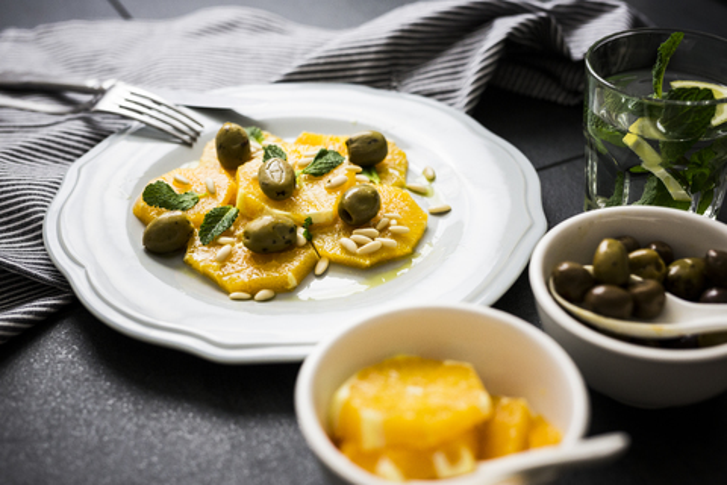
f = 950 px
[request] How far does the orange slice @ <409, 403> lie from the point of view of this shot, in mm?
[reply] 358mm
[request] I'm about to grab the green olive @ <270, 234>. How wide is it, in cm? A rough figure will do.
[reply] 2cm
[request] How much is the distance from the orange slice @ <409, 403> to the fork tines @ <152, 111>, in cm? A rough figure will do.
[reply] 31cm
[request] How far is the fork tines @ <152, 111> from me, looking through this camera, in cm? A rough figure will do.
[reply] 59cm
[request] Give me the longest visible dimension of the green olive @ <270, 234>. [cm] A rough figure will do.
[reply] 3cm
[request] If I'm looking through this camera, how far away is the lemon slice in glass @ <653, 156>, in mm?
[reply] 475mm
